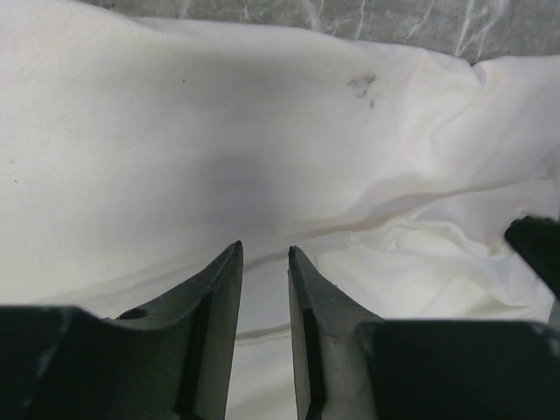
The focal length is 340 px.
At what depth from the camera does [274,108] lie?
168 millimetres

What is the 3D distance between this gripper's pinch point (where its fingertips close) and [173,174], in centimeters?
5.5

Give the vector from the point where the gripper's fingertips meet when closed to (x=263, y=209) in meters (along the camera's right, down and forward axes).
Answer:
(-0.002, -0.019, 0.031)

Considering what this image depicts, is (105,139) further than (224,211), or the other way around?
(224,211)

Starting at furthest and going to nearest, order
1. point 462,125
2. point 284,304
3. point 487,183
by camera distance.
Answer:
1. point 487,183
2. point 462,125
3. point 284,304

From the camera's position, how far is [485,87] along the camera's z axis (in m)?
0.23

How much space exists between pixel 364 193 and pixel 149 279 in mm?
129

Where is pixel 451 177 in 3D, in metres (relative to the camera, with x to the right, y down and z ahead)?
(0.120, -0.024, 0.235)

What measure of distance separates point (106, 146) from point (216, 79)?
55mm

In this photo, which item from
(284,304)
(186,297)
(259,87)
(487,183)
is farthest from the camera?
(487,183)

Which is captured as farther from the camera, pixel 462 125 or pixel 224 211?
pixel 462 125

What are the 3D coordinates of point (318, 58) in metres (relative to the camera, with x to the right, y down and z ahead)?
(0.020, -0.075, 0.166)

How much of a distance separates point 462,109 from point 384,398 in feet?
0.79

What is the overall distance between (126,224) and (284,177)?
3.15 inches

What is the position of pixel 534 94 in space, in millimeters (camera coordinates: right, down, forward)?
(191, -88, 254)

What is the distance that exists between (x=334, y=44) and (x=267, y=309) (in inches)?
5.73

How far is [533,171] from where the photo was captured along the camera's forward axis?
0.27 m

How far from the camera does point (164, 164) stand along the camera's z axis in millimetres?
152

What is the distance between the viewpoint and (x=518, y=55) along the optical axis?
0.779 feet

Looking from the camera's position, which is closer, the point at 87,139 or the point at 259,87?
the point at 87,139

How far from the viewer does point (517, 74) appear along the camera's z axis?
0.762ft

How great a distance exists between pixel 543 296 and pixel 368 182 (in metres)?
0.21

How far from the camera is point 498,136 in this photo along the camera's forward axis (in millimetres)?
246

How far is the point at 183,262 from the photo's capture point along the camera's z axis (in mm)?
169

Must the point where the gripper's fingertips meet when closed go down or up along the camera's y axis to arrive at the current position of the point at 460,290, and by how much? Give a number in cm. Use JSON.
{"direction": "down", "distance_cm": 4.7}

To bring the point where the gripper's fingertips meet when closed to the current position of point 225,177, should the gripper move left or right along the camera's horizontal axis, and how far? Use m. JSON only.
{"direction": "left", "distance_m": 0.020}

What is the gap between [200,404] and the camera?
78mm
